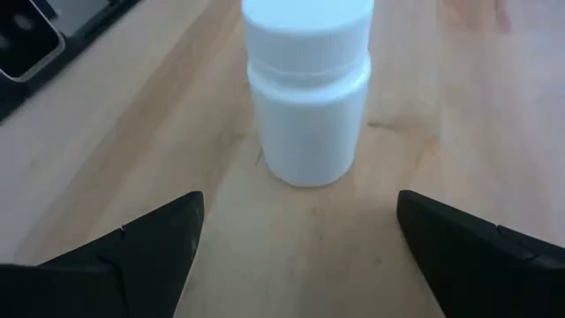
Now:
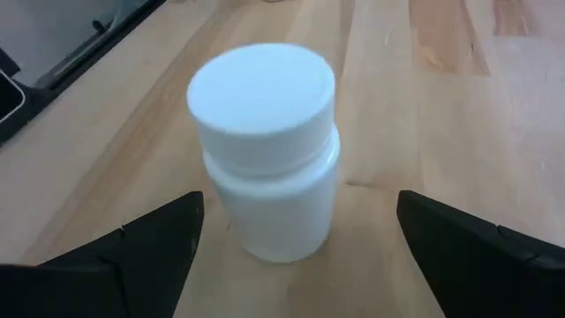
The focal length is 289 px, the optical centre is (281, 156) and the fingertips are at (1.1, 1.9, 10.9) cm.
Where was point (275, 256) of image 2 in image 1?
[300, 179]
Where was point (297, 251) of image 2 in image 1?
[321, 175]
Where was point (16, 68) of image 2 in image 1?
[53, 13]
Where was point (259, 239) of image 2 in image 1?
[287, 158]
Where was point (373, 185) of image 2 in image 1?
[394, 127]
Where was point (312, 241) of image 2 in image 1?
[335, 167]
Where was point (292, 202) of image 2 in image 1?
[322, 113]
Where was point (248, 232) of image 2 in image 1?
[277, 150]
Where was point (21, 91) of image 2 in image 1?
[59, 34]
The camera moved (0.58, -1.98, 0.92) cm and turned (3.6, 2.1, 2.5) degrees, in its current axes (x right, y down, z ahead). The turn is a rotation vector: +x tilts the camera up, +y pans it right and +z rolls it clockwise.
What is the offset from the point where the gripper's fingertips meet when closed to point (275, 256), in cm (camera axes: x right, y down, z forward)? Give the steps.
In image 1: (300, 179)
Lens distortion: small
Corrected for the turn = (300, 179) rotated by (-3.6, -2.1, -2.5) degrees = (291, 197)
Parallax in y = 197 - 256 = -59 px
Pixels from centre = 197 - 156 = 41 px
Depth = (focal length × move down - pixels from centre × move ahead) / parallax = (289 × (-1.98) - 41 × 0.92) / (-59) = (-572.22 - 37.72) / (-59) = -609.94 / (-59) = 10.3 cm
Right of the camera = (x - centre x) × depth / focal length = (275 - 281) × 10.3 / 289 = -0.2 cm
Down from the camera = (y - centre y) × depth / focal length = (256 - 156) × 10.3 / 289 = 3.6 cm
From the fingertips = (right, down, depth) - fingertips = (-0.2, 3.6, 10.3) - (1.1, 1.9, 10.9) = (-1.3, 1.7, -0.6) cm
Between the fingers? maybe
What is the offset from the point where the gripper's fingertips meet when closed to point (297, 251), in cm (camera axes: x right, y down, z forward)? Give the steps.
In image 1: (321, 175)
Lens distortion: small
Corrected for the turn = (321, 175) rotated by (-3.6, -2.1, -2.5) degrees = (312, 192)
Parallax in y = 192 - 251 = -59 px
Pixels from centre = 192 - 156 = 36 px
Depth = (focal length × move down - pixels from centre × move ahead) / parallax = (289 × (-1.98) - 36 × 0.92) / (-59) = (-572.22 - 33.12) / (-59) = -605.34 / (-59) = 10.3 cm
Right of the camera = (x - centre x) × depth / focal length = (297 - 281) × 10.3 / 289 = 0.6 cm
Down from the camera = (y - centre y) × depth / focal length = (251 - 156) × 10.3 / 289 = 3.4 cm
From the fingertips = (right, down, depth) - fingertips = (0.6, 3.4, 10.3) - (1.1, 1.9, 10.9) = (-0.5, 1.5, -0.6) cm
Between the fingers? maybe
